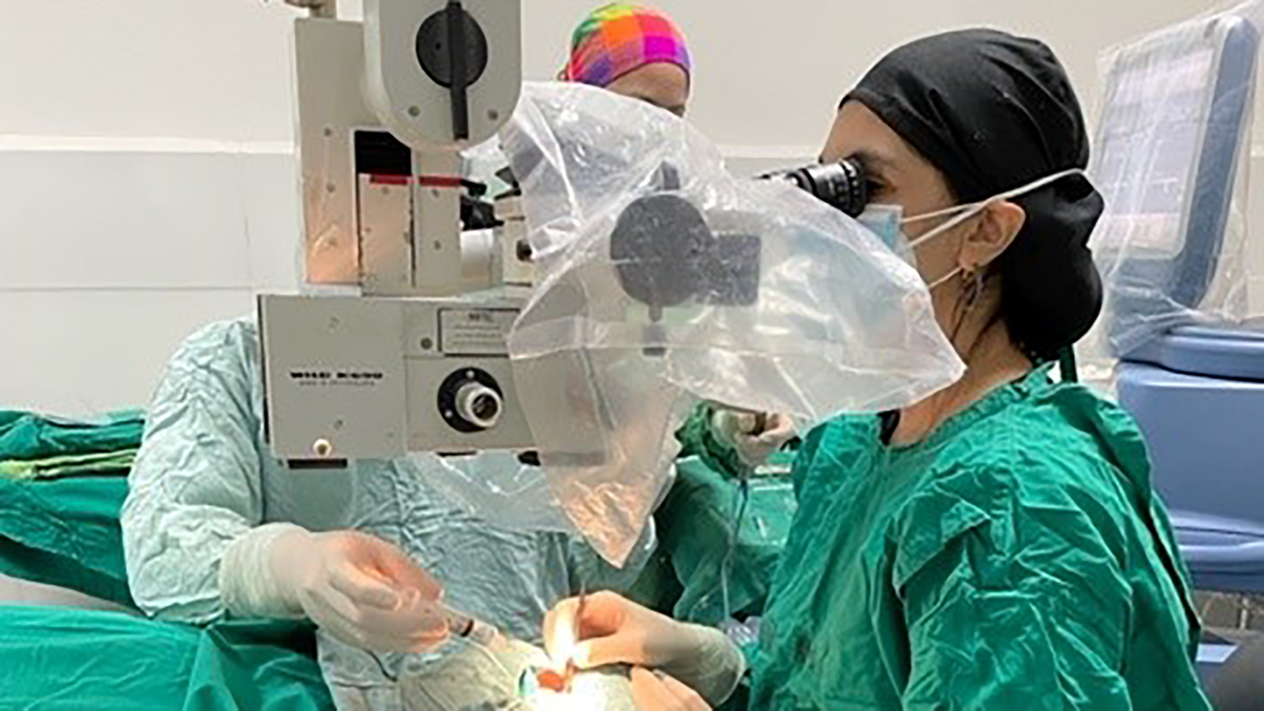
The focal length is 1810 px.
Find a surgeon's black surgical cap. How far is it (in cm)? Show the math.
Position in the image: (1002, 151)
Edge pixels: (939, 35), (1086, 330)
Apparent size = sqrt((1086 - 939)**2 + (330 - 35)**2) = 330 px
Real size ~ 27.7 cm
Distance from the camera = focal length * real size / apparent size = 1810 * 27.7 / 330 = 151.9 cm
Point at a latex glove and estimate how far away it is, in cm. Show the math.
Position in the image: (336, 587)
Edge pixels: (225, 557), (445, 617)
Apparent size = sqrt((445 - 225)**2 + (617 - 557)**2) = 228 px
Real size ~ 20.1 cm
Distance from the camera = focal length * real size / apparent size = 1810 * 20.1 / 228 = 159.6 cm
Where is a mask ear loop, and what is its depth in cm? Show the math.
Position in the image: (981, 206)
Edge pixels: (909, 243), (1082, 169)
Apparent size = sqrt((1082 - 909)**2 + (243 - 169)**2) = 188 px
Real size ~ 15.7 cm
Distance from the camera = focal length * real size / apparent size = 1810 * 15.7 / 188 = 151.2 cm
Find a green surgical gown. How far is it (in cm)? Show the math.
Position in the image: (982, 568)
Edge pixels: (773, 583), (1175, 553)
Apparent size = sqrt((1175 - 773)**2 + (583 - 553)**2) = 403 px
Real size ~ 31.5 cm
Distance from the camera = focal length * real size / apparent size = 1810 * 31.5 / 403 = 141.5 cm
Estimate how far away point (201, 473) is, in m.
1.82
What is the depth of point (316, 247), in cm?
142.2
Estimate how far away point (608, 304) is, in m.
1.32
